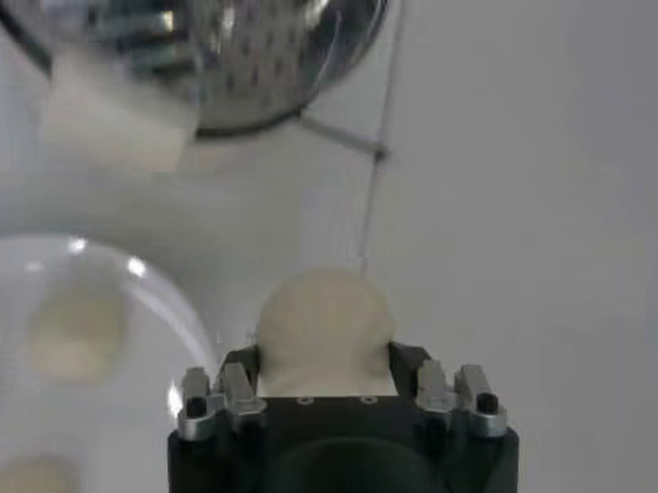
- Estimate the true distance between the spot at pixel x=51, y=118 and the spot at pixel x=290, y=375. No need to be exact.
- 20 cm
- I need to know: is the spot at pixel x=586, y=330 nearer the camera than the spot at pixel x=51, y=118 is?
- No
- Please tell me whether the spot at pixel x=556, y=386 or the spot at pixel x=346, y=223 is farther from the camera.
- The spot at pixel x=556, y=386
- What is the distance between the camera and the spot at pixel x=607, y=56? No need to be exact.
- 85 cm
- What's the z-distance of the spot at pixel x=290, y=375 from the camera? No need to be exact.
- 23 cm
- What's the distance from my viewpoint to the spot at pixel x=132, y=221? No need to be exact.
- 44 cm
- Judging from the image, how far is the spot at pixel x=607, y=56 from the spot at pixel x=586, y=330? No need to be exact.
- 51 cm
